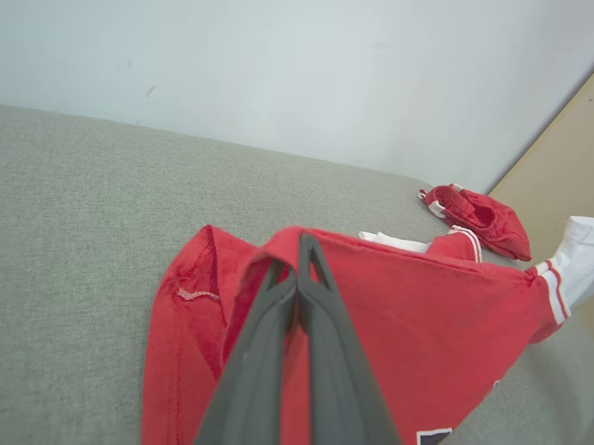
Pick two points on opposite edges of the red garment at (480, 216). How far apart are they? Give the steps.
True span ≈ 17.8 cm
Edges: (434, 188), (529, 246)
Span in pixels = sqrt((529 - 434)^2 + (246 - 188)^2) = 111 px
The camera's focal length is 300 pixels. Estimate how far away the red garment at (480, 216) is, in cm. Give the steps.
Depth = focal length * true span / span in pixels = 300 * 17.8 / 111 = 48.1 cm
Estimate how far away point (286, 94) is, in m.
0.532
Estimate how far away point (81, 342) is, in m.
0.149
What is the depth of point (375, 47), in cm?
54.6
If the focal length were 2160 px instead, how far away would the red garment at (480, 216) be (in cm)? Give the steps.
Depth = focal length * true span / span in pixels = 2160 * 17.8 / 111 = 346.4 cm
